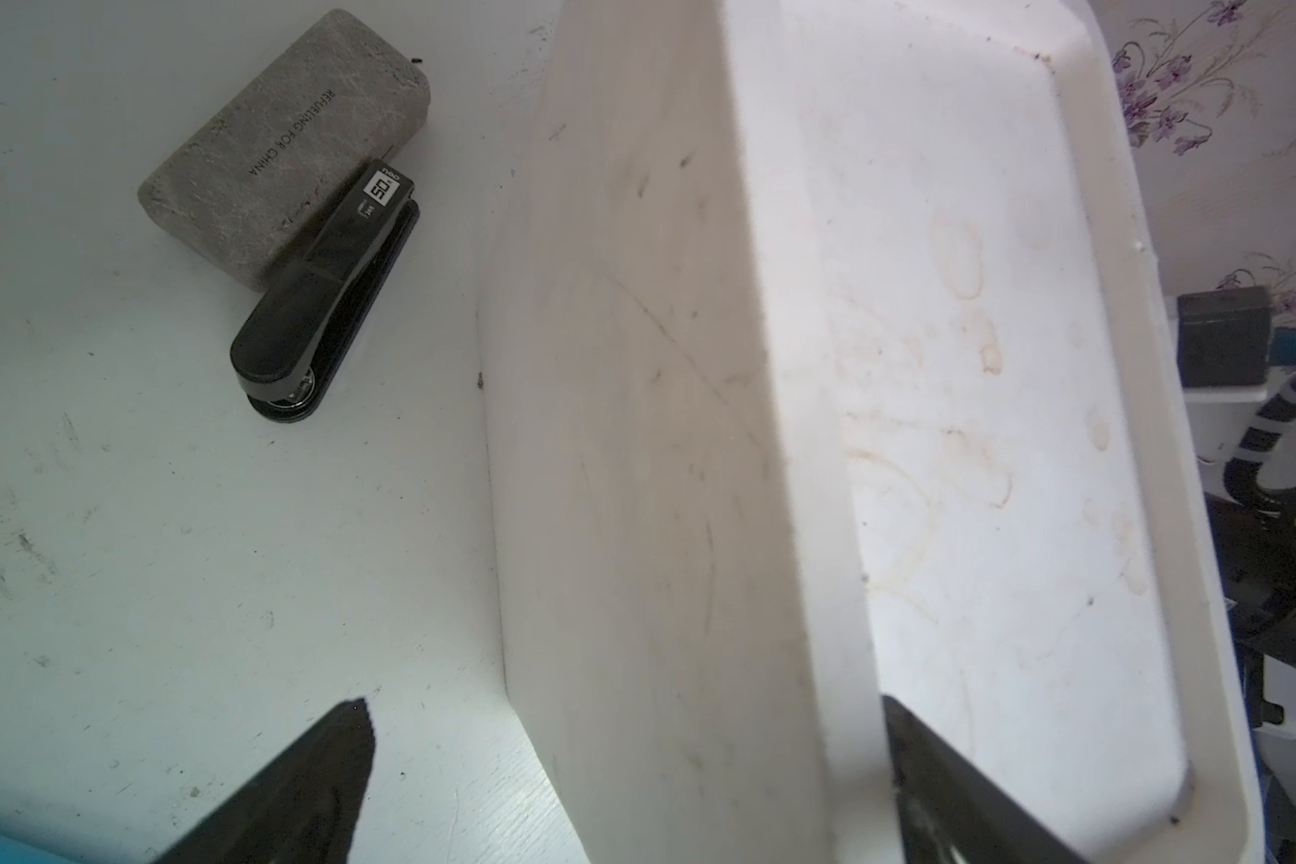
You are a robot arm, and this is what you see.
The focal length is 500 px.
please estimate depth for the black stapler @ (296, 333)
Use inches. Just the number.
10

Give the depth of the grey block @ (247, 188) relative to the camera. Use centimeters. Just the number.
27

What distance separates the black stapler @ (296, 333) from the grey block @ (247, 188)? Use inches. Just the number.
4

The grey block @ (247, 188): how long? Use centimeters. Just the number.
16

